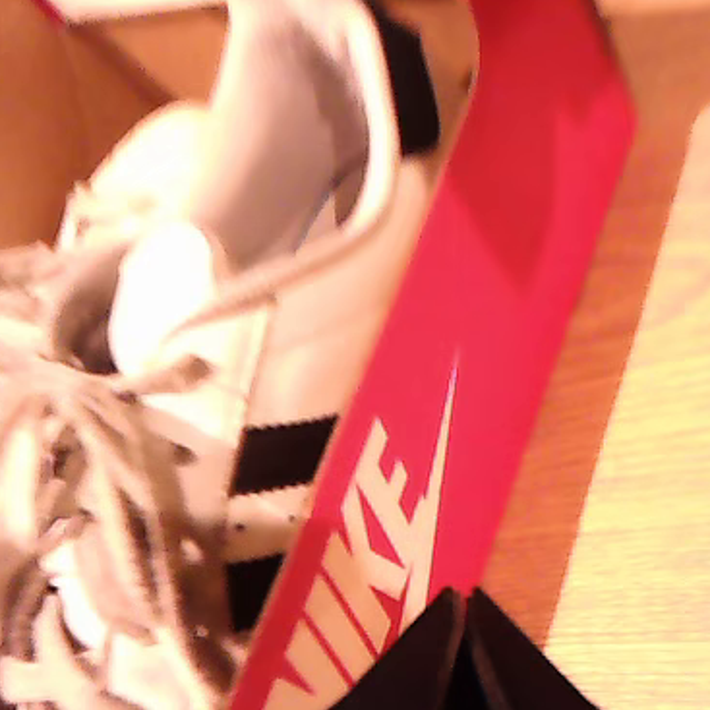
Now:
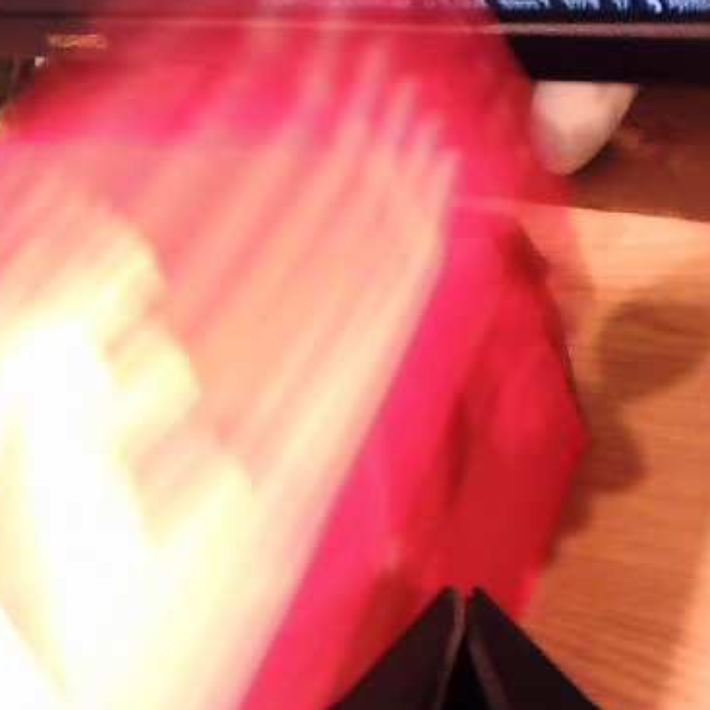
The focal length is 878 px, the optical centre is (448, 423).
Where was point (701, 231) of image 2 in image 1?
out of view
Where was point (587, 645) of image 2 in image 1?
[602, 247]
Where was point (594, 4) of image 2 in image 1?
out of view
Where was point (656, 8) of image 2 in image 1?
out of view
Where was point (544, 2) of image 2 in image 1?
out of view
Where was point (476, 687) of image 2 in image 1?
on the gripper
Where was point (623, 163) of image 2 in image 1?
out of view
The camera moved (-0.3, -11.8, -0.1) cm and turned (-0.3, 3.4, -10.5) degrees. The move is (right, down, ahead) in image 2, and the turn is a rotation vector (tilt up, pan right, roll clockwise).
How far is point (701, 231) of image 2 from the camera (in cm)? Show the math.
Same point in image 1: out of view, so can't triangulate
Depth by eye ≈ 34.7 cm
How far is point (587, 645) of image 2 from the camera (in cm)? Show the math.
Same point in image 1: (602, 247)
Lens distortion: small
Without the rotation = (602, 247) rotated by (0.3, -3.4, 10.5) degrees = (579, 270)
Shift in y = 270 - 645 = -375 px
Pixels from centre = 270 - 423 = -153 px
Depth = (focal length * move down - pixels from centre * move ahead) / shift = (878 * (-11.8) - (-153) * (-0.1)) / (-375) = (-10360.4 - 15.3) / (-375) = -10375.7 / (-375) = 27.7 cm
